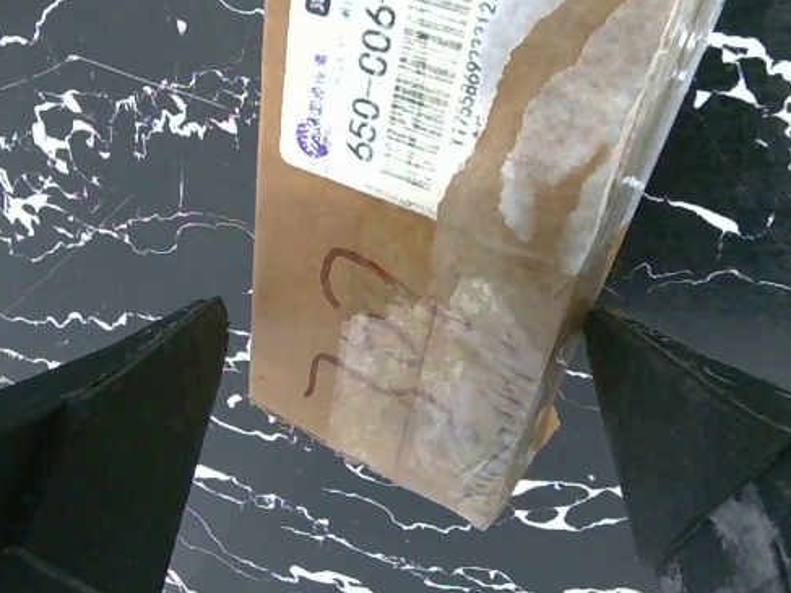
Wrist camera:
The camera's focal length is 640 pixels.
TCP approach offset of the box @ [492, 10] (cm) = 0.9
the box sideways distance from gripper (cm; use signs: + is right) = 1.4
